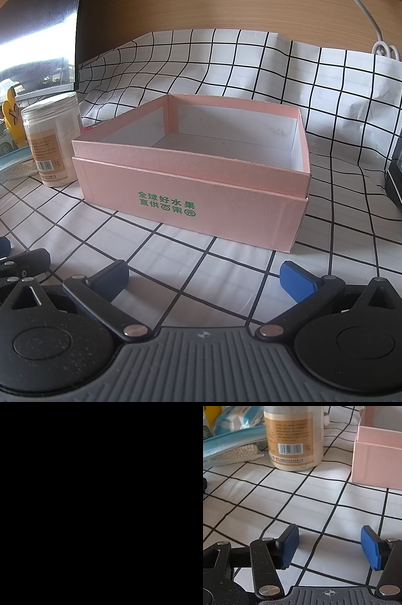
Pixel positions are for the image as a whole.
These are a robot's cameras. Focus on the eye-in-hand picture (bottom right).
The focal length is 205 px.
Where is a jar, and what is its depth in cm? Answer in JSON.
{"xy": [293, 424], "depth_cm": 22.2}
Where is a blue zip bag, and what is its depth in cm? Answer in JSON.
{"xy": [216, 448], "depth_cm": 24.6}
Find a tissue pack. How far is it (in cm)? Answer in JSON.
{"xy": [238, 416], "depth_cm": 32.7}
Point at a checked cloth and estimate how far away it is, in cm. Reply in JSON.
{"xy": [301, 498], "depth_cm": 21.0}
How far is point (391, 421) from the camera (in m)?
0.366
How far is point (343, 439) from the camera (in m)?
0.326
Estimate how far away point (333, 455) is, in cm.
28.3
